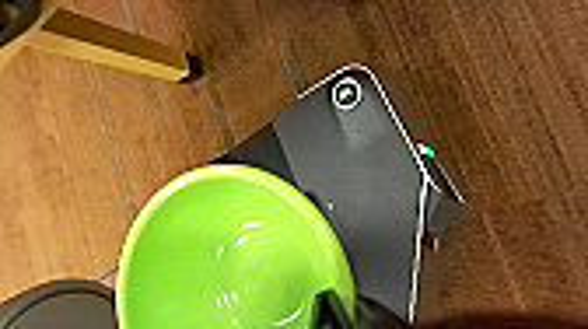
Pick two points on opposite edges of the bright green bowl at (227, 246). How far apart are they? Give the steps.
True size ≈ 10.1 cm
Edge pixels: (124, 246), (337, 246)
Apparent size = 337 − 124 = 213 px
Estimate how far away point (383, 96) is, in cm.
54.1
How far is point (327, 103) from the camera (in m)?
0.592
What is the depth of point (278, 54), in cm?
96.4
